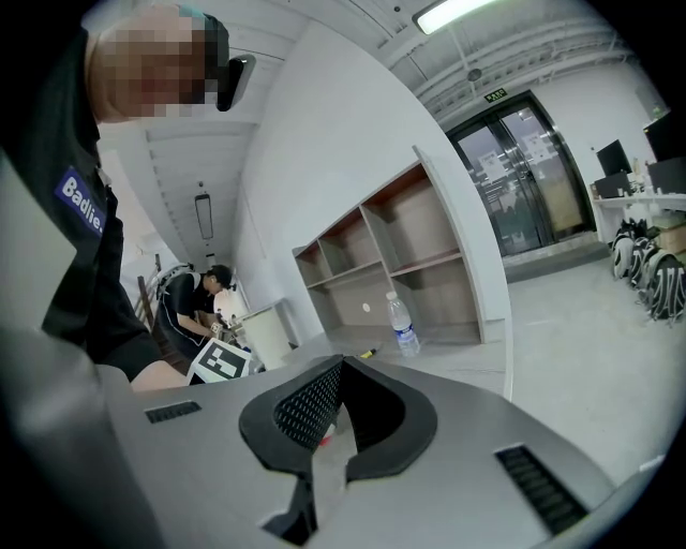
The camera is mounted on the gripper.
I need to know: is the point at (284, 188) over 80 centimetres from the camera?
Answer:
Yes
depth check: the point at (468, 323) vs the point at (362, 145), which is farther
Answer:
The point at (362, 145)
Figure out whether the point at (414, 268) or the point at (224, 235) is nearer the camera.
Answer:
The point at (414, 268)
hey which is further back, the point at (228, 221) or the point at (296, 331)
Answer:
The point at (228, 221)
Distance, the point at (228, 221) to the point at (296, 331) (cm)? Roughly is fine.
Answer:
254 centimetres
